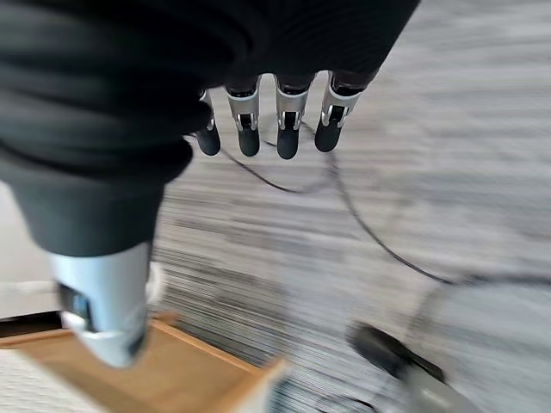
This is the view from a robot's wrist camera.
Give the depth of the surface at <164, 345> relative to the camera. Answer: About 0.598 m.
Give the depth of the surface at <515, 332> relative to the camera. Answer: About 0.481 m.
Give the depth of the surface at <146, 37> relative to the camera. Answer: About 0.045 m.
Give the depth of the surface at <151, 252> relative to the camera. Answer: About 0.075 m.
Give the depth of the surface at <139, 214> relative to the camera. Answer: About 0.063 m.
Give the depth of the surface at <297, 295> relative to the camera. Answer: About 0.652 m.
